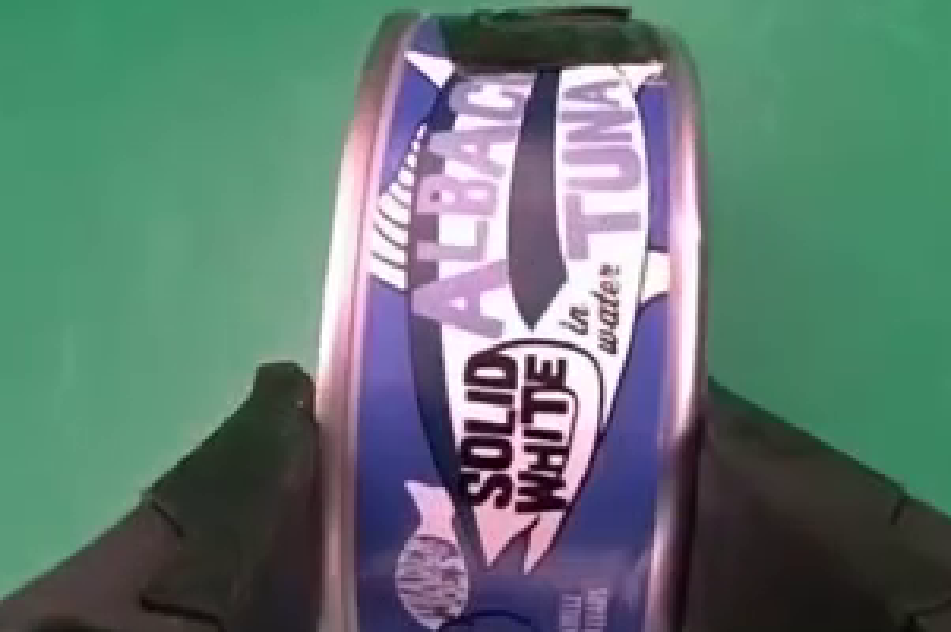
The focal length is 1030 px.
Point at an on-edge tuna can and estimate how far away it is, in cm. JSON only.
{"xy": [510, 371], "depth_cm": 9.1}
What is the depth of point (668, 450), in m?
0.087
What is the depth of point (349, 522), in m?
0.093
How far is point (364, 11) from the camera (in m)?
0.196
